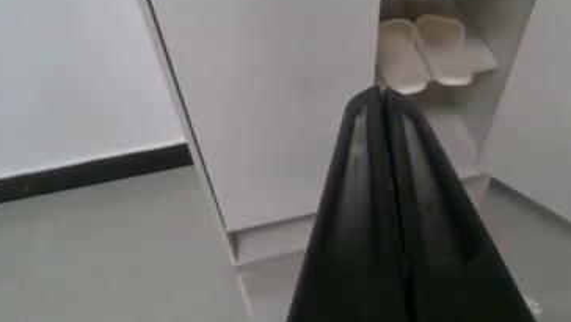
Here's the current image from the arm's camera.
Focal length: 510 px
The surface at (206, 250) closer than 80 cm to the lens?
No

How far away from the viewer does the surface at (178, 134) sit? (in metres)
1.25 m

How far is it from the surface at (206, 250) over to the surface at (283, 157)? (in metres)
0.43 m

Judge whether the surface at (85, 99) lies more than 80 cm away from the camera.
Yes

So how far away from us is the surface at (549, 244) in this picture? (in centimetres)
116 cm

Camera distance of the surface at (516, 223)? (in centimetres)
120 cm

